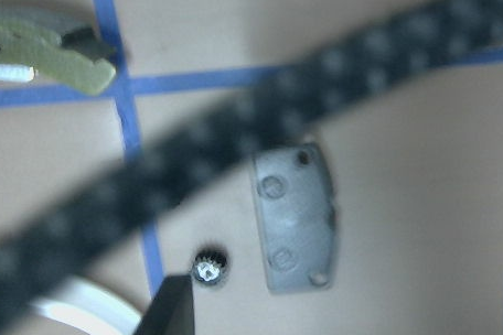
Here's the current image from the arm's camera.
Query: Estimate the left/right move needed to align the gripper with the small dark toothed bearing gear. Use m.
Result: It's 0.069 m left.
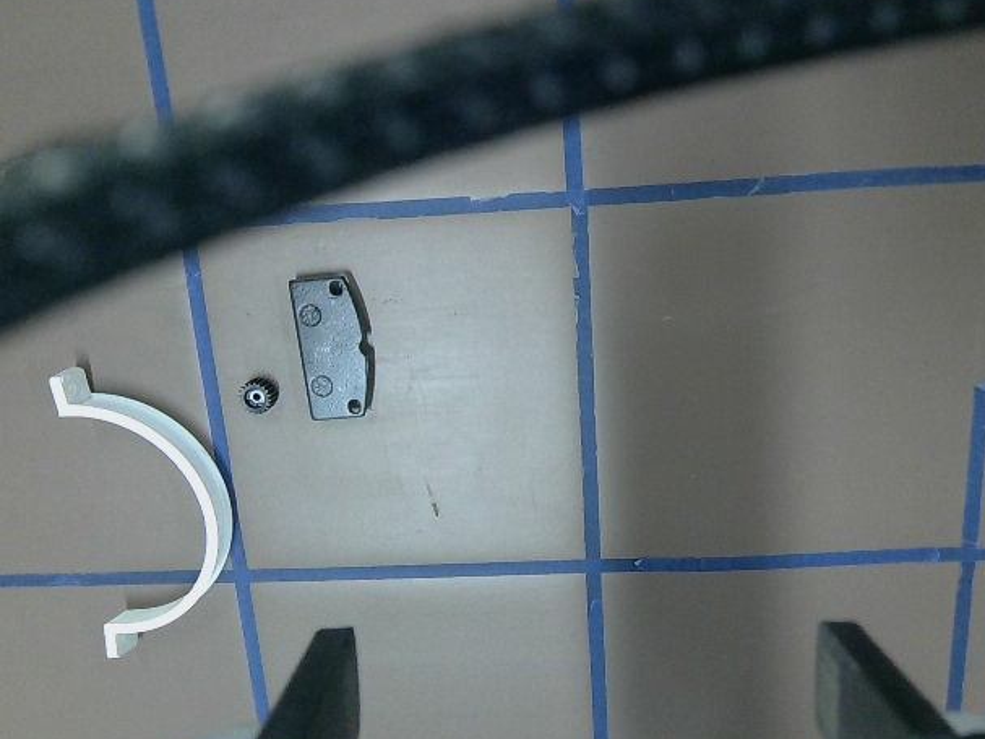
Query: Estimate the left/right move needed to align the gripper with the small dark toothed bearing gear. Use m.
Result: It's 0.184 m left.
